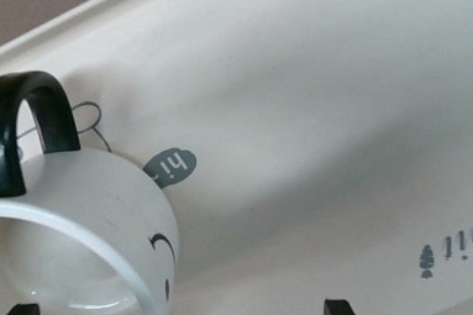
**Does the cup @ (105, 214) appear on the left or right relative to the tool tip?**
left

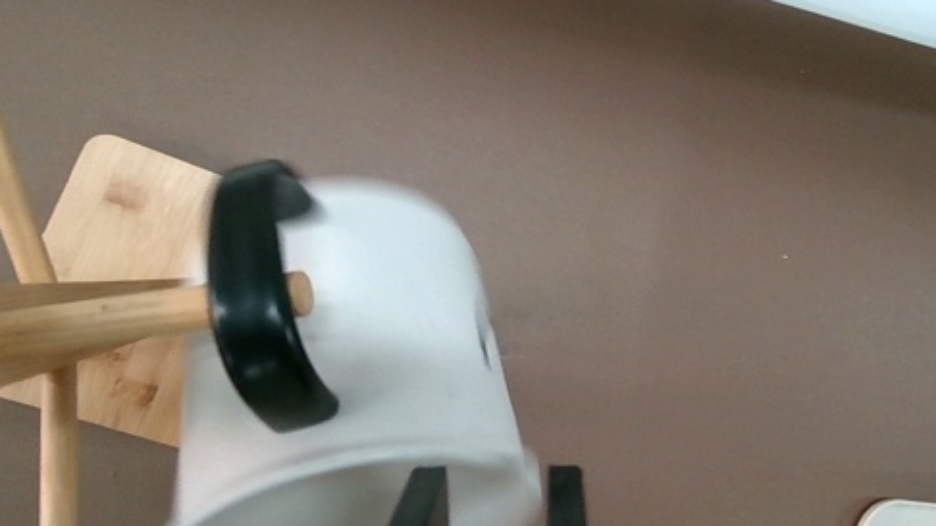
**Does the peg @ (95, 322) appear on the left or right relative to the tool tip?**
left

